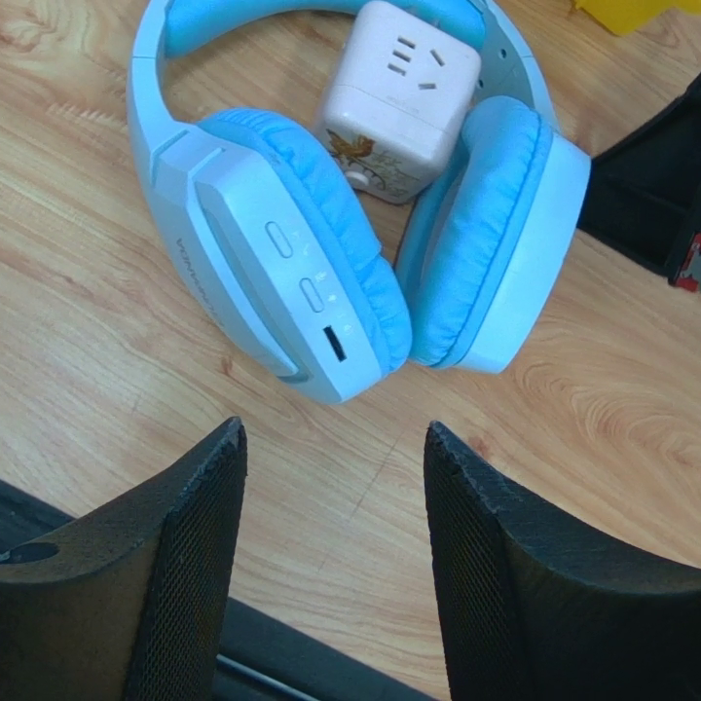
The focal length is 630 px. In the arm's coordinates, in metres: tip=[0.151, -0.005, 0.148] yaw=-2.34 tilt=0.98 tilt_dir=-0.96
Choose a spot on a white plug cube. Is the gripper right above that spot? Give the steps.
White plug cube: pixel (394, 103)
Going straight down, the gripper lands at: (250, 422)
Gap right in the image ≈ 0.040 m
Gap up in the image ≈ 0.118 m
Image right, in the arm's axes = (cos(yaw), sin(yaw)) = (cos(-2.34), sin(-2.34)) = (-0.696, -0.718)
Image up, in the arm's axes = (-sin(yaw), cos(yaw)) = (0.718, -0.696)
Move = gap right × image right + gap up × image up = 0.040 × (-0.696, -0.718) + 0.118 × (0.718, -0.696) = (0.057, -0.111) m
Goal = tip + move = (0.151, -0.005) + (0.057, -0.111) = (0.208, -0.116) m
Distance to move = √(0.057² + (-0.111)²) = 0.125 m
Lined up (within 0.02 m)? 0.125 ≥ 0.02, so no
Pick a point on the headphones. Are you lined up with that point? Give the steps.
Headphones: pixel (330, 314)
Going straight down, the gripper lands at: (250, 422)
Gap right in the image ≈ 0.008 m
Gap up in the image ≈ 0.035 m
Image right, in the arm's axes = (cos(yaw), sin(yaw)) = (cos(-2.34), sin(-2.34)) = (-0.696, -0.718)
Image up, in the arm's axes = (-sin(yaw), cos(yaw)) = (0.718, -0.696)
Move = gap right × image right + gap up × image up = 0.008 × (-0.696, -0.718) + 0.035 × (0.718, -0.696) = (0.020, -0.030) m
Goal = tip + move = (0.151, -0.005) + (0.020, -0.030) = (0.171, -0.035) m
Distance to move = √(0.020² + (-0.030)²) = 0.036 m
Lined up (within 0.02 m)? 0.036 ≥ 0.02, so no
